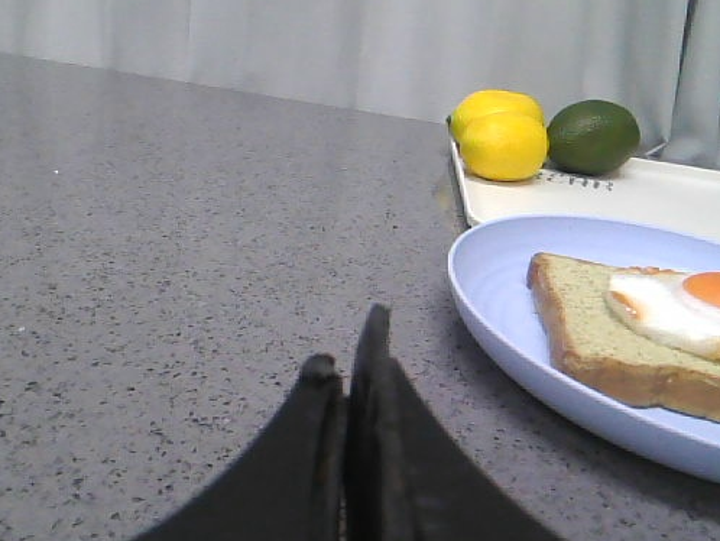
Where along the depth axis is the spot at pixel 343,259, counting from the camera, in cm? Roughly 40.1 centimetres
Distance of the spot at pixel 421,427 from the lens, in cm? Roughly 9.5 centimetres
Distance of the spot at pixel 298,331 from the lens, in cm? Roughly 32.0 centimetres
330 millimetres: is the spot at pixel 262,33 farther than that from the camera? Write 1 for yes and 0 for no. 1
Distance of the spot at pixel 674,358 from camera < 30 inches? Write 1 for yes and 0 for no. 1
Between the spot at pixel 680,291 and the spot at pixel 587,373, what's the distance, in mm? Roughly 84 millimetres
